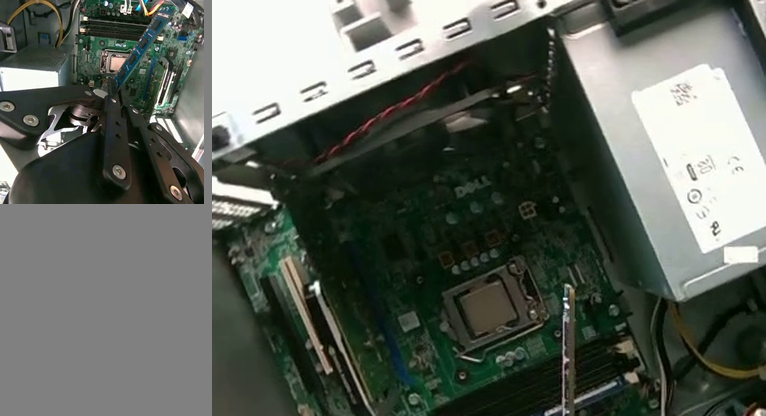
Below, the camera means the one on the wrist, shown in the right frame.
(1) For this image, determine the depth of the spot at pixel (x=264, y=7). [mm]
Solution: 418 millimeters
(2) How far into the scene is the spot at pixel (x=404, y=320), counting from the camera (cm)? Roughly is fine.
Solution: 37 centimeters
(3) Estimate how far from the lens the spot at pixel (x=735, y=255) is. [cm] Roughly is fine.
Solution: 22 centimeters
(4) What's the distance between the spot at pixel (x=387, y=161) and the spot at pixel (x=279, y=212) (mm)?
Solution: 145 millimeters
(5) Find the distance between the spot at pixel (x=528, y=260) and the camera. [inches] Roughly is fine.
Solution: 15 inches
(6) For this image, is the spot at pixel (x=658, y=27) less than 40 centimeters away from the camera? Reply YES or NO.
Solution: YES
